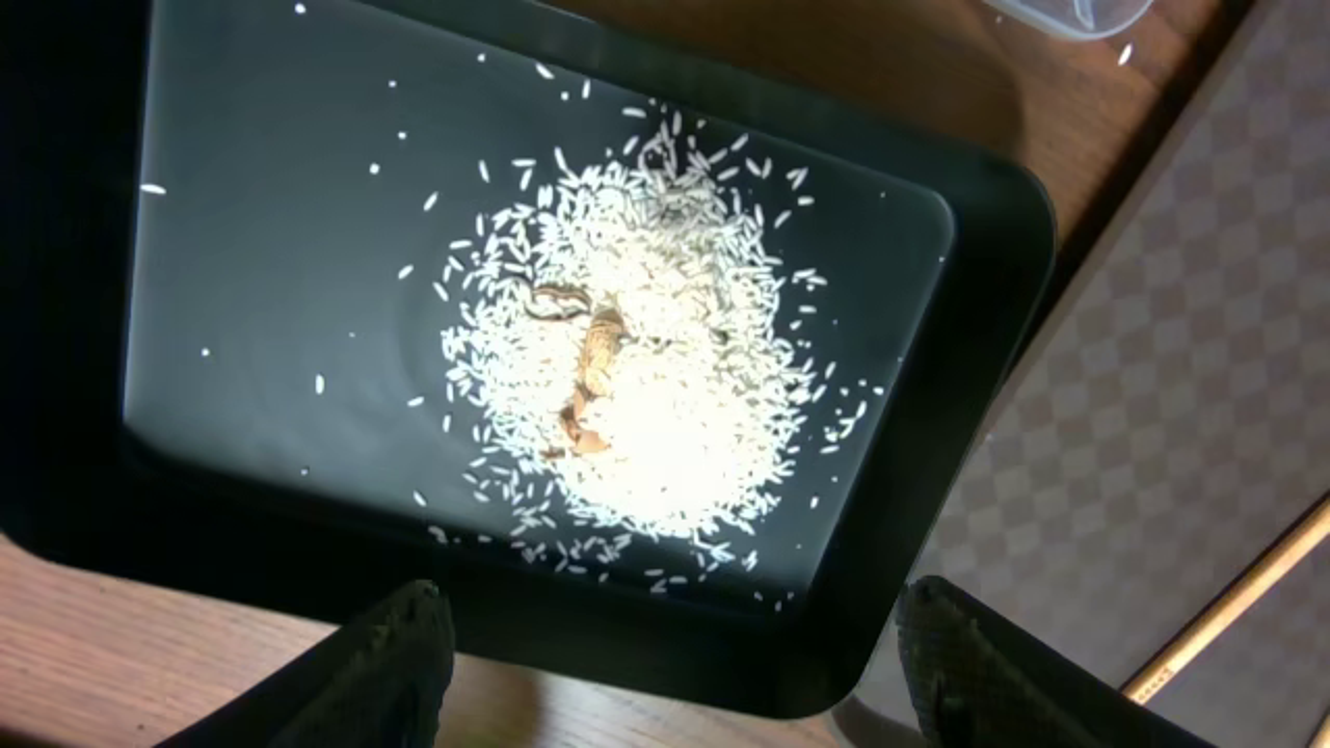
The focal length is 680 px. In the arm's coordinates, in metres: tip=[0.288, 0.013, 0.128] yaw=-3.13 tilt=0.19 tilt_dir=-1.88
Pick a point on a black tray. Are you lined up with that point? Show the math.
Black tray: pixel (169, 439)
Where the gripper would land: (643, 369)
Offset right in the picture ≈ -0.160 m
Offset up in the picture ≈ -0.026 m
Picture right, in the arm's axes = (cos(yaw), sin(yaw)) = (cos(-3.13), sin(-3.13)) = (-1.000, -0.012)
Picture up, in the arm's axes = (-sin(yaw), cos(yaw)) = (0.012, -1.000)
Move = offset right × picture right + offset up × picture up = -0.160 × (-1.000, -0.012) + (-0.026) × (0.012, -1.000) = (0.160, 0.028) m
Target = tip + move = (0.288, 0.013) + (0.160, 0.028) = (0.448, 0.041) m
Distance to move = √(0.160² + 0.028²) = 0.162 m
Lined up (within 0.02 m)? 0.162 ≥ 0.02, so no
